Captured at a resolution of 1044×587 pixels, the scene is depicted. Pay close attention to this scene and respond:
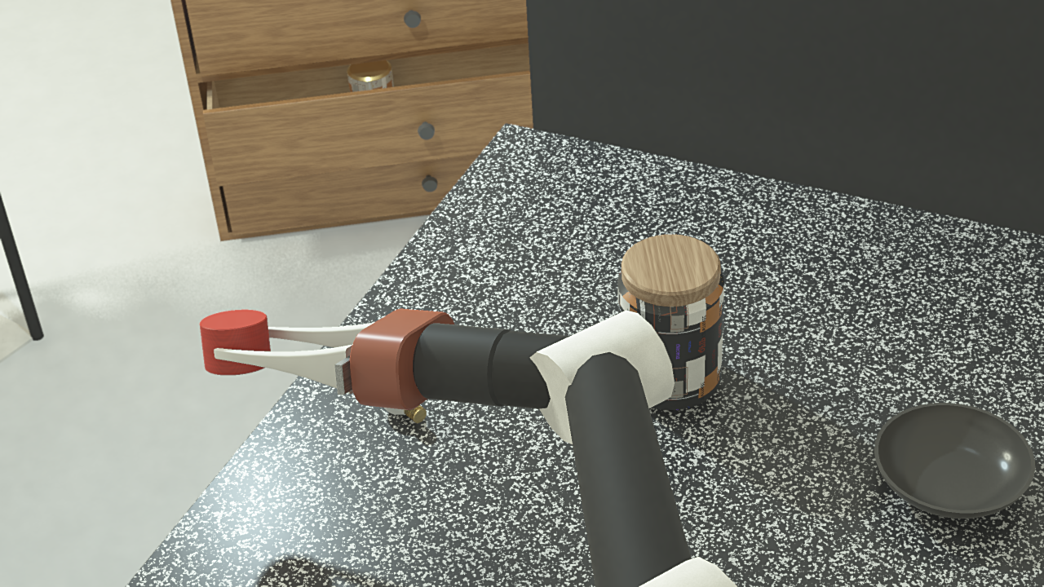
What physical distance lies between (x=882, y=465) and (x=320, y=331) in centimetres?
44.2

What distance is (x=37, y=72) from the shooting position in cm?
335.7

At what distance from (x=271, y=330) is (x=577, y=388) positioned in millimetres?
307

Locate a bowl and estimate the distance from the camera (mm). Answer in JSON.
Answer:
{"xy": [954, 460], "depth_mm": 1300}

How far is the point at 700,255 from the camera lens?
4.333ft

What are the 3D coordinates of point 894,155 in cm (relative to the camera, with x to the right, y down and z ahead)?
(37.0, -13.7, 164.4)

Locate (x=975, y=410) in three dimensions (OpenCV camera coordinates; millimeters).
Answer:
(358, 92, 1307)

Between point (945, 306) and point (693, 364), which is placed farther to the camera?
point (945, 306)

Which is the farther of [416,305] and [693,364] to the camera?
[416,305]

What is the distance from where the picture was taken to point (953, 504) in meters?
1.264

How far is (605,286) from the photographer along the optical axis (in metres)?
1.498

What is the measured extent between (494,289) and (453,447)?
20.5 centimetres

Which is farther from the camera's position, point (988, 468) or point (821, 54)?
point (821, 54)

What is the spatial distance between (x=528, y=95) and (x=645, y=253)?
4.532ft

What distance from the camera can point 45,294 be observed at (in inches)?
109.67

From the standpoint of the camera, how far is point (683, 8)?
1.646 m

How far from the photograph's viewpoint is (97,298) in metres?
2.770

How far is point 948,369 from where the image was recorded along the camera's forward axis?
1388 mm
